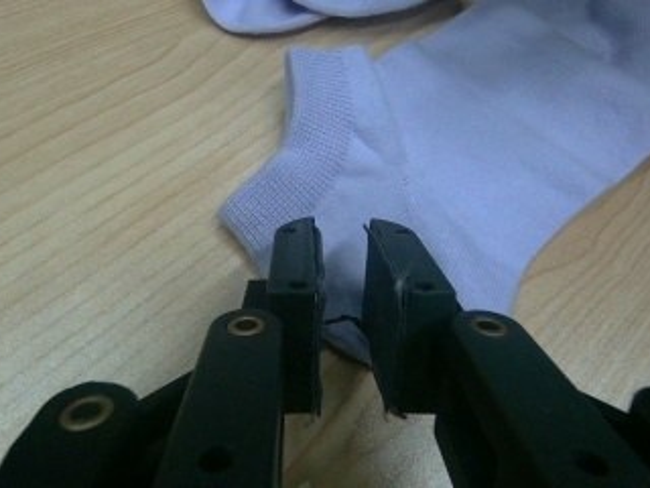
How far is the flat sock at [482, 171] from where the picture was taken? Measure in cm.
13.2 cm.
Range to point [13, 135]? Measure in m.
About 0.122 m from the camera.
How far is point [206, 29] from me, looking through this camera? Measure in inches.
That's 6.1 in.
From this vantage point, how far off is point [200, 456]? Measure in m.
It's about 0.046 m away.
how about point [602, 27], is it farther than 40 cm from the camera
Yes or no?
no
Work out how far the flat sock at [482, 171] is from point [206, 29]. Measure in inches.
My estimate is 4.2 in.
